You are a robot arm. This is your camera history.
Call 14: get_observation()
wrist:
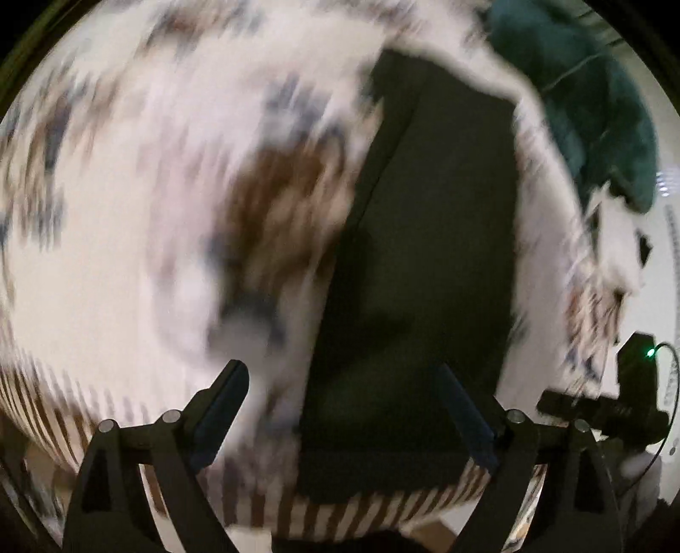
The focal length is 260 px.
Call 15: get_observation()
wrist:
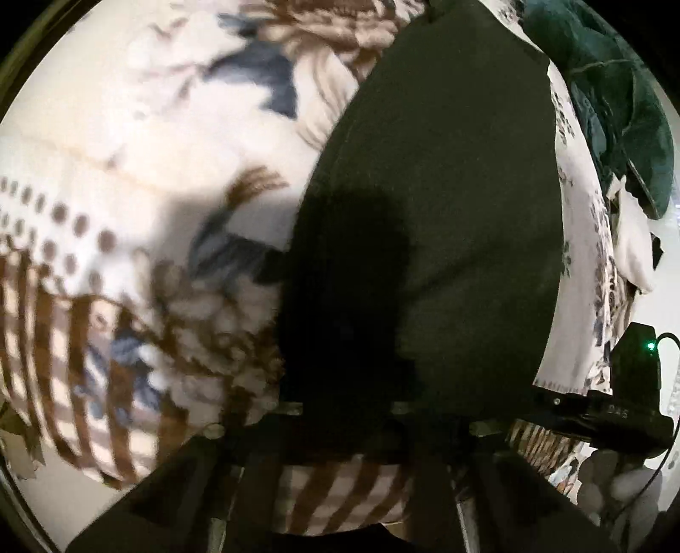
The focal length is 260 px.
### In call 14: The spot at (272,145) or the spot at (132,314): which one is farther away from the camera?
spot at (272,145)

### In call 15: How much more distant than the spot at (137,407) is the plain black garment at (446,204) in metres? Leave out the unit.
0.053

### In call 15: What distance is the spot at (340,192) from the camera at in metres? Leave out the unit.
0.113

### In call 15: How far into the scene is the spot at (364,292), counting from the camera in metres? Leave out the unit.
0.117

